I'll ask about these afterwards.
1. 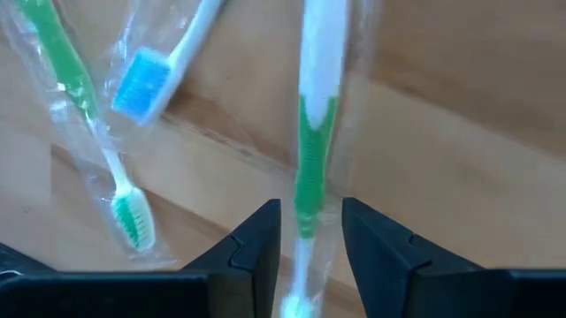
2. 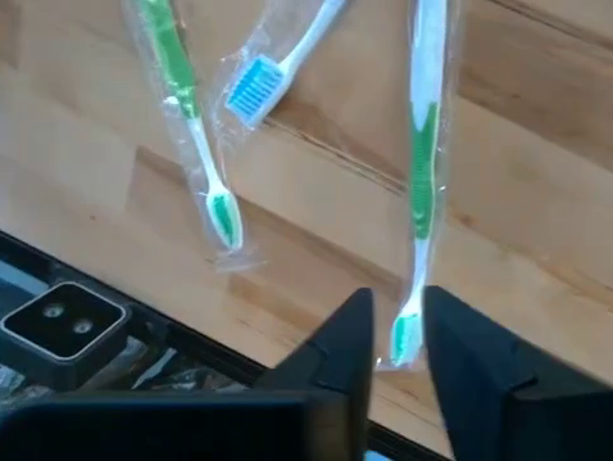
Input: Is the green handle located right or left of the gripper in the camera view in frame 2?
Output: right
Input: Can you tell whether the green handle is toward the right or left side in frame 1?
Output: left
